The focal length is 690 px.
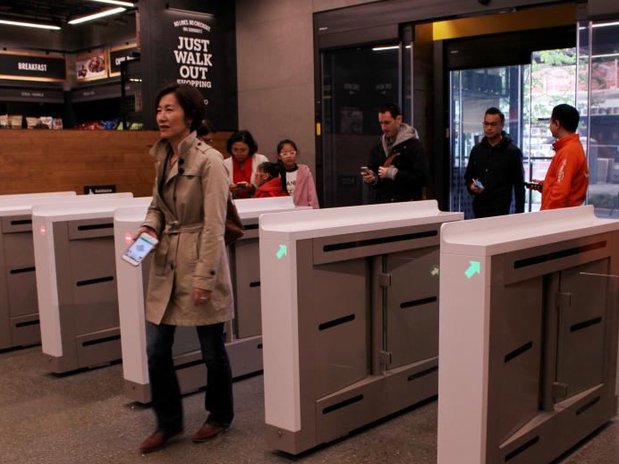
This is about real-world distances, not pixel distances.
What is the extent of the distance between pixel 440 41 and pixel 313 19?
131 cm

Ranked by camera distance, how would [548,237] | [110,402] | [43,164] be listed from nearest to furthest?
[548,237] → [110,402] → [43,164]

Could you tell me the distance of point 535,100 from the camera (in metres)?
7.40

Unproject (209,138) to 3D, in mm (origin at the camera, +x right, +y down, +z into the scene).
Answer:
(-632, -598, 4448)

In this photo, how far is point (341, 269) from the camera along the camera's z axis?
305cm

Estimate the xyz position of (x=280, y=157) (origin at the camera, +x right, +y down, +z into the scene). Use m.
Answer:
(-0.22, -0.56, 5.27)

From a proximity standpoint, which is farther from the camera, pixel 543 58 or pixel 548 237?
pixel 543 58

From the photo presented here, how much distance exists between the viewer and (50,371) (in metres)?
4.25

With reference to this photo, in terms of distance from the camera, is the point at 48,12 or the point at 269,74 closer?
the point at 269,74

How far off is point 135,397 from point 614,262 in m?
2.47

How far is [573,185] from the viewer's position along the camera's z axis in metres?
3.73

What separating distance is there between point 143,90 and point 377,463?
17.5ft

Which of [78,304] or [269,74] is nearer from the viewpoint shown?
[78,304]

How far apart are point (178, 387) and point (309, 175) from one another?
2.54 m

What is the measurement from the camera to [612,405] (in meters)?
3.07

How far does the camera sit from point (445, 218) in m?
3.46

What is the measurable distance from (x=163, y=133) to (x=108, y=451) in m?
1.40

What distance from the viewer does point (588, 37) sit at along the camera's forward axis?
5.10 m

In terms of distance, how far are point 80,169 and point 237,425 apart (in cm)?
416

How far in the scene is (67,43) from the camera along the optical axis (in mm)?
14101

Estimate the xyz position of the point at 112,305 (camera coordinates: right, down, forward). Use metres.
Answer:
(-1.23, 0.46, 4.39)

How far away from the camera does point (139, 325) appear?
3.53 metres

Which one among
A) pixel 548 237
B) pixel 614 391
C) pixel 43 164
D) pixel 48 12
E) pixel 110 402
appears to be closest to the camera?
pixel 548 237
